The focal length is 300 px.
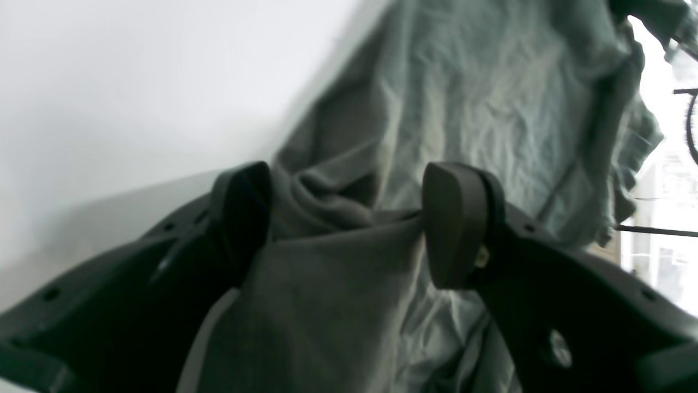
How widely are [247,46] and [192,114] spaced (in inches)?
1.23

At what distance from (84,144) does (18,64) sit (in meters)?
0.023

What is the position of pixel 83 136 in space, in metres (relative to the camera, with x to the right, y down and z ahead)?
(-0.077, -0.018, 0.083)

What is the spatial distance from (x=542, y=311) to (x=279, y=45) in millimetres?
118

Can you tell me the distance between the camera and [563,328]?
62 mm

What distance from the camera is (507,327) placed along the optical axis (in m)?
0.077

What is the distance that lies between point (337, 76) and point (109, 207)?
0.090 meters

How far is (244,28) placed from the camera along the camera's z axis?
103 millimetres

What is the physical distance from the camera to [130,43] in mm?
86

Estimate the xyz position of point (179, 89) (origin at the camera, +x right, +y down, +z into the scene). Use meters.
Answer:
(-0.056, -0.035, 0.094)

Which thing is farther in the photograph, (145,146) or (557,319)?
(145,146)

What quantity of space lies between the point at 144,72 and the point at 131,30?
0.012m

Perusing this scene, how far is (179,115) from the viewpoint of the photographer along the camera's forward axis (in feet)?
0.311

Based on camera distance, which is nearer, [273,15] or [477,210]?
[477,210]

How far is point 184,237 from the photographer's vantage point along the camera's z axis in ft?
0.230

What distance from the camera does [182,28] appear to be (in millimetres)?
93

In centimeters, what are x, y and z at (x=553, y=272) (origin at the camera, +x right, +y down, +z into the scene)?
(4.3, 1.6, 6.4)

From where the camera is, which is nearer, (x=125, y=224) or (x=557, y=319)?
(x=557, y=319)

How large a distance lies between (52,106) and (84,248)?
0.132 ft

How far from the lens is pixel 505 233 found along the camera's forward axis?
2.97 inches

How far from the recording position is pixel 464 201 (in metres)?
0.076
